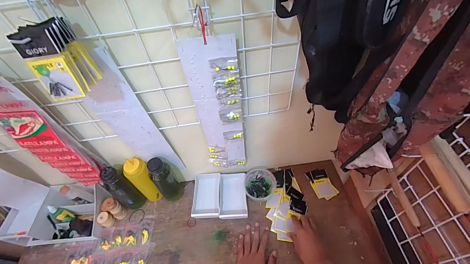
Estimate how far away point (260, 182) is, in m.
0.67
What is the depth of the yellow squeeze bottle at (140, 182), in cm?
65.0
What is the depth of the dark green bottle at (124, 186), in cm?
63.9
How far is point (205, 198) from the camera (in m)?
0.68
